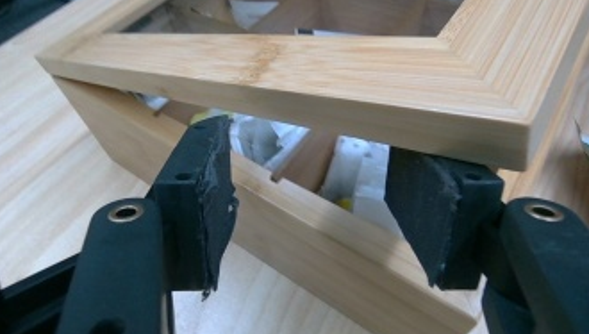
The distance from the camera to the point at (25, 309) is 6.4cm.
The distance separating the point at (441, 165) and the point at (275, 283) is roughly 13.9cm.
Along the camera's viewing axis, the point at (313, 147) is 16.6cm out.
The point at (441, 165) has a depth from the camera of 8.3cm.
